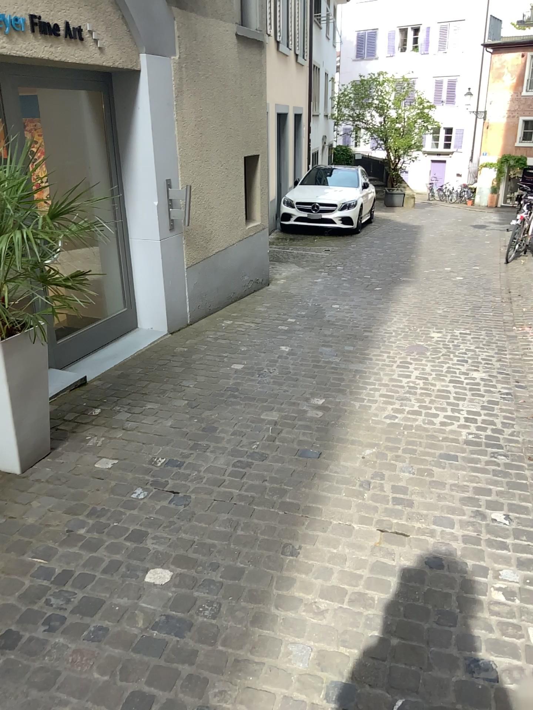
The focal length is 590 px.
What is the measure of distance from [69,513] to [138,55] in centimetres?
327

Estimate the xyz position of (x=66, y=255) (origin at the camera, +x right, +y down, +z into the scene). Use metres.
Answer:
(-1.18, -0.55, 3.52)

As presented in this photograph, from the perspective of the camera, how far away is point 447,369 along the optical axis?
4402 mm

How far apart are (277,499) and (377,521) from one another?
463 mm

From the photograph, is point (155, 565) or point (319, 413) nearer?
point (155, 565)

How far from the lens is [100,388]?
3.99m

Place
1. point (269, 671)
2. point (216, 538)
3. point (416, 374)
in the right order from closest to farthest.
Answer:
point (269, 671) → point (216, 538) → point (416, 374)

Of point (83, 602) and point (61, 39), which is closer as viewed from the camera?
point (83, 602)

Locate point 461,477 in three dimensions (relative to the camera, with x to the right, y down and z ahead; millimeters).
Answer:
(968, 643, 2924)

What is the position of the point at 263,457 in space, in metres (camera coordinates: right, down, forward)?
(-0.01, 0.58, 3.09)

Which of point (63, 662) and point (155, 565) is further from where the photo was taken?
point (155, 565)

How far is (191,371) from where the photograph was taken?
428cm

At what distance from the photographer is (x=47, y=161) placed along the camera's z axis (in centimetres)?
460

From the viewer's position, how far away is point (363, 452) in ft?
10.4

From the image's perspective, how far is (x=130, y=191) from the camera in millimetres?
4617

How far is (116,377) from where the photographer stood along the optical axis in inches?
164

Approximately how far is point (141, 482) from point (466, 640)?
157cm

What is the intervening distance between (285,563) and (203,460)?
0.90 metres

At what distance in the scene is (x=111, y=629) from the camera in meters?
1.96

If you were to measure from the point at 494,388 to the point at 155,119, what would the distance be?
127 inches

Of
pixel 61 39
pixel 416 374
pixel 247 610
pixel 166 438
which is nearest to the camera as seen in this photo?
pixel 247 610

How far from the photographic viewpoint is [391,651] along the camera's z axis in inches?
74.1

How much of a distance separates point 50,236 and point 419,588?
208cm
